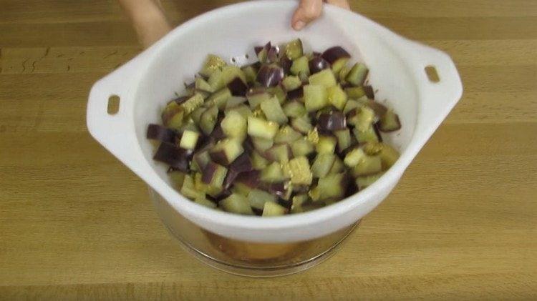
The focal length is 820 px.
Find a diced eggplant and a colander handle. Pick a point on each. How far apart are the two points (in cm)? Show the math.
Diced eggplant: pixel (173, 156), depth ≈ 70.1 cm
Colander handle: pixel (120, 120), depth ≈ 65.9 cm
Difference across the image ≈ 4.8 cm
Depth difference = 70.1 − 65.9 = 4.2 cm
Distance = √(difference across the image² + depth difference²) = √(4.8² + 4.2²) = 6.4 cm
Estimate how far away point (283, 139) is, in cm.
71.5
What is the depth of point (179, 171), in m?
0.711
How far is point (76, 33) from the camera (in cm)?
92.6
